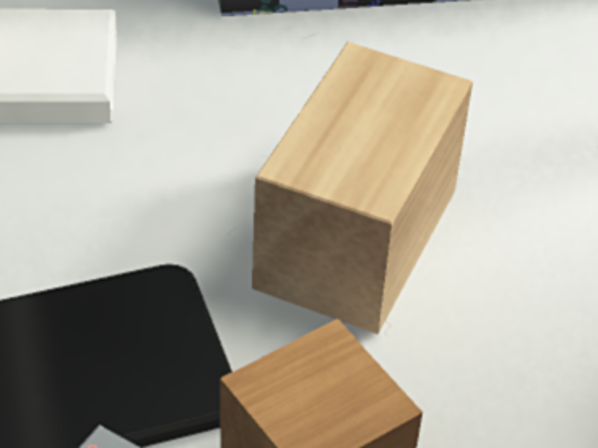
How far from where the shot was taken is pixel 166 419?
473 mm

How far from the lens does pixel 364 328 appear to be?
20.15 inches

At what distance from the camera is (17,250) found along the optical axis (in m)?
0.532

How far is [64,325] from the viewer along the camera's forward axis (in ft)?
1.635
